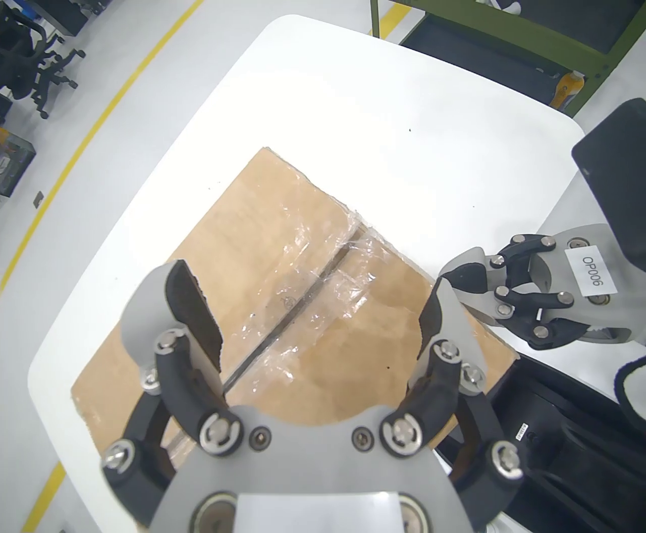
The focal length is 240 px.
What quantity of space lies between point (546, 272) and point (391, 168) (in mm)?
246

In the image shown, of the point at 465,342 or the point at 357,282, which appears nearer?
the point at 465,342

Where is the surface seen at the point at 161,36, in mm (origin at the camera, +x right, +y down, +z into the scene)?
(-1138, -1735, 1635)

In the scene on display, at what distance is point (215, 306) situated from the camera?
195mm

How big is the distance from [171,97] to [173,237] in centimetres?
159.9

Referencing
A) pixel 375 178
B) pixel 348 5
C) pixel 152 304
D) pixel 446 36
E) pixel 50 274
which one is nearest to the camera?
pixel 152 304

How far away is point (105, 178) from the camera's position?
4.882ft

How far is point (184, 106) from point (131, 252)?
1421 mm

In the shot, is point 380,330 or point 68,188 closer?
point 380,330

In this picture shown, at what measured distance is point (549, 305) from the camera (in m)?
0.140

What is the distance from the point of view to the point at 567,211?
0.276 meters

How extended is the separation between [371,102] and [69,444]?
836mm

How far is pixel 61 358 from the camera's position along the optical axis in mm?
463

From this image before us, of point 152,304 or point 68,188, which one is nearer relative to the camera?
point 152,304

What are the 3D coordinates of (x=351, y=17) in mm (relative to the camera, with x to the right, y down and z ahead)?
(195, -1351, 1208)

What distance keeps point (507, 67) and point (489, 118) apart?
84.2 centimetres

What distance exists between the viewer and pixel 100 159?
5.055 feet

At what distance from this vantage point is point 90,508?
386mm

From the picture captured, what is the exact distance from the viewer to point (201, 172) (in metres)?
0.440

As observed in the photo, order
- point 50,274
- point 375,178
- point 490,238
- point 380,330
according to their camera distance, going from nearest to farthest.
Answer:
point 380,330, point 490,238, point 375,178, point 50,274

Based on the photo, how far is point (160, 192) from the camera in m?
0.458

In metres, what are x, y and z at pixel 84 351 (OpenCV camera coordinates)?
(-0.454, 0.162, 0.447)

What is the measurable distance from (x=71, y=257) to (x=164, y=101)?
1161 mm
